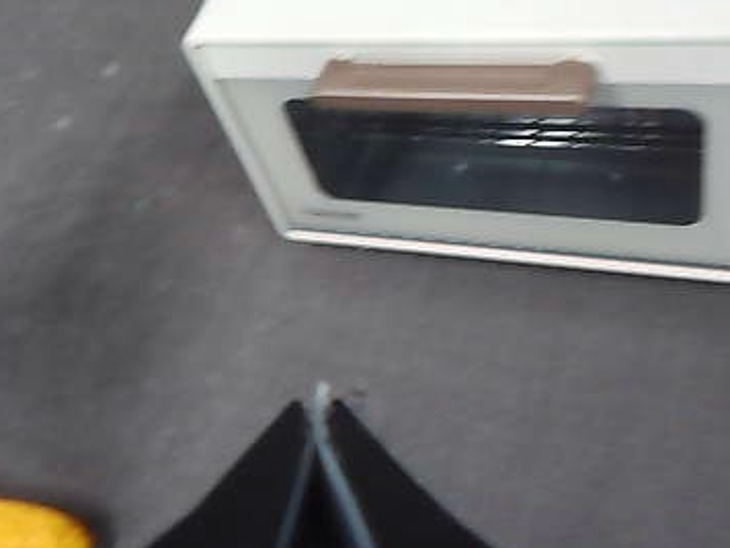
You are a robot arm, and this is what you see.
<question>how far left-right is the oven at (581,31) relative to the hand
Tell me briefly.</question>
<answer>About 11.8 cm right, I think.</answer>
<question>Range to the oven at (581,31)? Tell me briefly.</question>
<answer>41.4 cm.</answer>
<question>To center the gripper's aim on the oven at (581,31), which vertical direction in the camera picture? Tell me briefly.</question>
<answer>Needs to go up.</answer>
